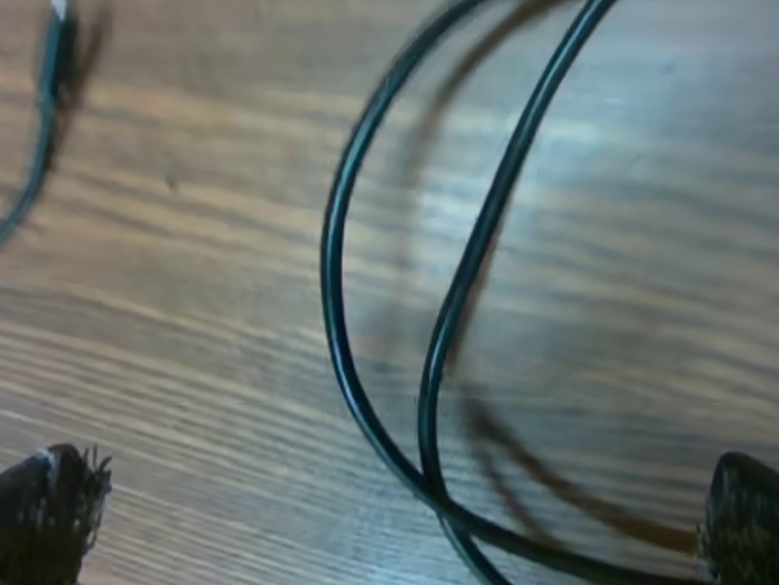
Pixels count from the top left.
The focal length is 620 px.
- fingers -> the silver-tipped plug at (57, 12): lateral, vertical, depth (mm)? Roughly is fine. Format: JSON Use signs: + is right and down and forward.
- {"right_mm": -113, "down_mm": -61, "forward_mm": 136}
